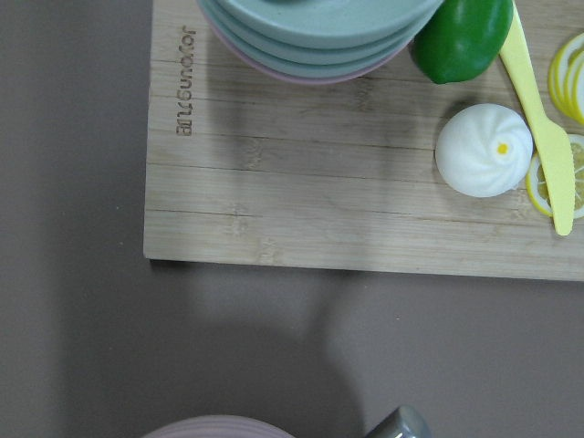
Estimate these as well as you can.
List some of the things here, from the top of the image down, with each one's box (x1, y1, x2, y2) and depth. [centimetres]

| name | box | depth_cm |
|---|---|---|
| wooden cutting board | [144, 0, 584, 280] | 28.5 |
| green bell pepper | [411, 0, 514, 84] | 23.8 |
| light blue bowl | [198, 0, 412, 78] | 20.5 |
| light blue bowl | [205, 1, 434, 65] | 18.8 |
| yellow plastic knife | [500, 4, 575, 235] | 28.5 |
| lemon slice | [526, 134, 584, 219] | 29.1 |

